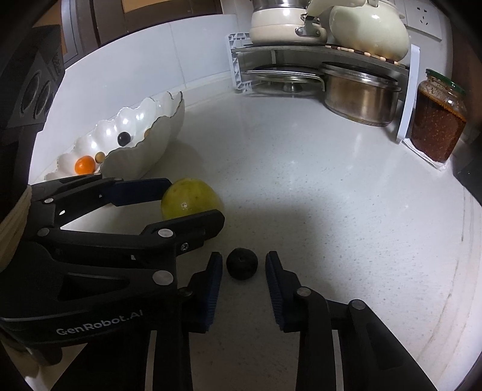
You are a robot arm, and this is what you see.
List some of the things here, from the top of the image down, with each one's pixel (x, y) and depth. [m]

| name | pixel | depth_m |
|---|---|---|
| metal pot lid | [286, 73] | 0.286 |
| metal pot lid | [359, 74] | 0.189 |
| stainless steel pot | [354, 94] | 0.226 |
| white scalloped bowl | [151, 126] | 0.306 |
| dark blueberry | [123, 138] | 0.290 |
| dark blueberry | [242, 263] | 0.119 |

